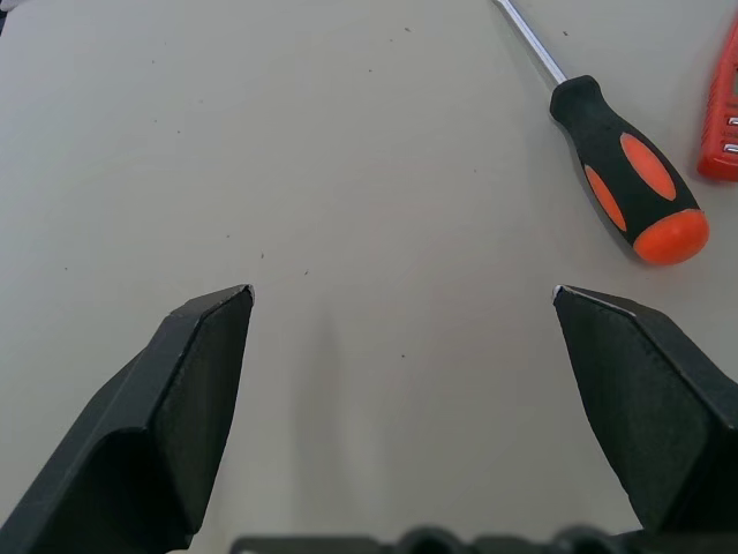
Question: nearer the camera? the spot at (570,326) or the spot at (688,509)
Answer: The spot at (688,509)

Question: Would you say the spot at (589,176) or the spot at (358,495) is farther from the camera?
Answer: The spot at (589,176)

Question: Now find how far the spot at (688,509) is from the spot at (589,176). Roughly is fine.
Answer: About 13 cm

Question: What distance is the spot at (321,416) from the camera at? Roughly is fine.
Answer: About 15 cm

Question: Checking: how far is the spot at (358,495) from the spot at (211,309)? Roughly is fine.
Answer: About 9 cm

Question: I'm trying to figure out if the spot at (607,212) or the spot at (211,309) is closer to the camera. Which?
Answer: The spot at (211,309)

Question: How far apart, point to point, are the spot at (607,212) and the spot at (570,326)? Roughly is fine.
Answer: About 8 cm

